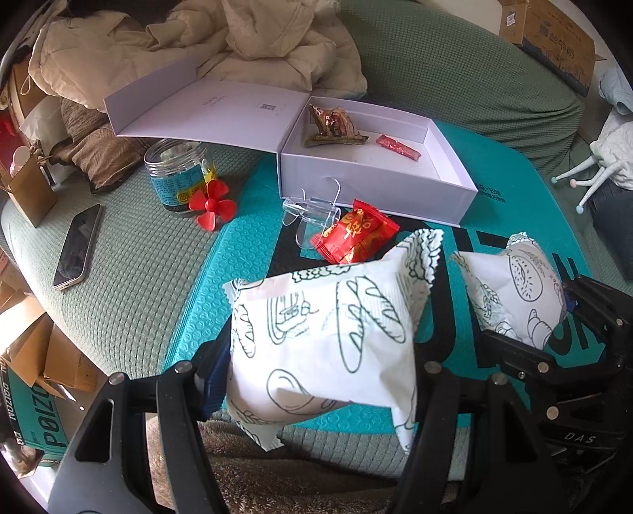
Estimate the distance that separates the surface at (355, 48) and the surface at (476, 102). Answer in m.
Answer:
Estimated: 0.347 m.
How far apart, point to point, are the surface at (212, 209) and the surface at (204, 81)? Answer in m.
Answer:
Looks like 0.304 m.
The surface at (204, 81) or the surface at (212, 209): which one is farther away from the camera?
Answer:
Farther: the surface at (204, 81)
If I'm looking through this camera, how far away is the surface at (242, 371)? Answer in m.
Answer:
0.077 m.
From where the camera sits, does the surface at (376, 124) lie nearer than the surface at (211, 375)? Return a boolean.
Answer:
False
